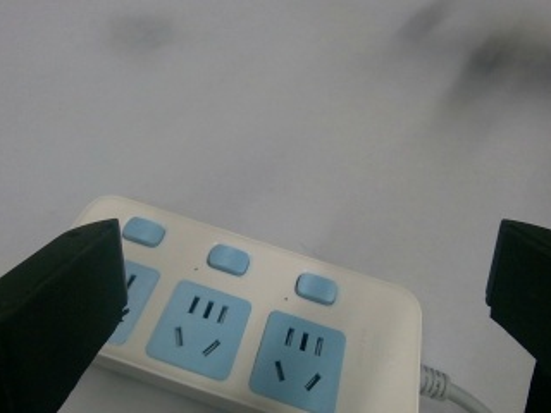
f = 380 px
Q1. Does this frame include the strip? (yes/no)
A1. Yes.

